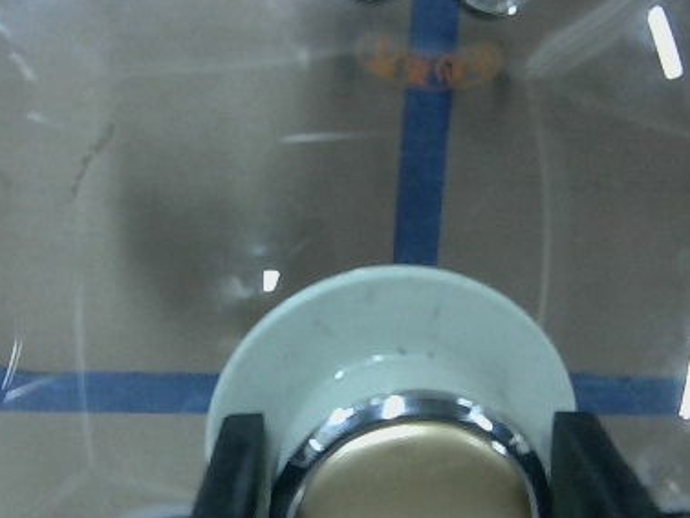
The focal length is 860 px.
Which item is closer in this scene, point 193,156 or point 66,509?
point 193,156

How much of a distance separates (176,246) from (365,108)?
5.1cm

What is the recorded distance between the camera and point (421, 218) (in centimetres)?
19.2

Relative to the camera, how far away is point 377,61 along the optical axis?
0.182 m

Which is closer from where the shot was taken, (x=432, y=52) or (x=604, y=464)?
(x=604, y=464)

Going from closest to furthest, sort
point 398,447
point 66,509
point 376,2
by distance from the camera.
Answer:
1. point 398,447
2. point 376,2
3. point 66,509

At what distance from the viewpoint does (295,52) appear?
18.0 centimetres

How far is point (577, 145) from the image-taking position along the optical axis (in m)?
0.190

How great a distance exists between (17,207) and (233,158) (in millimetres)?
48

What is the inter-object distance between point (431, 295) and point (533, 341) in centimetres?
2.1

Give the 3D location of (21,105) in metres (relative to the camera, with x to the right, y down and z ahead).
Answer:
(-0.068, -0.032, 0.179)

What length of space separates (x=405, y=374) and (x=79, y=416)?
0.095m

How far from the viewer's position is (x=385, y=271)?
14.6cm

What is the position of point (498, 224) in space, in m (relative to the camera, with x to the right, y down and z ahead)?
(0.035, -0.008, 0.194)

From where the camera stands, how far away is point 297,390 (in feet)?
0.484

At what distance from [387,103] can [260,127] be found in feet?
0.091

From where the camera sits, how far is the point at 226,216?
0.619ft

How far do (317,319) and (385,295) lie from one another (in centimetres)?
1.2

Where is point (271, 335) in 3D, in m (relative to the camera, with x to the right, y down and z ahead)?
(-0.013, 0.013, 0.148)

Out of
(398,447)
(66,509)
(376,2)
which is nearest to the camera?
(398,447)

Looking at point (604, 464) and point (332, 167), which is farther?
point (332, 167)

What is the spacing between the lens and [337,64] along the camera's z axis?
181mm

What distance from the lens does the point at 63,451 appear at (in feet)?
0.661
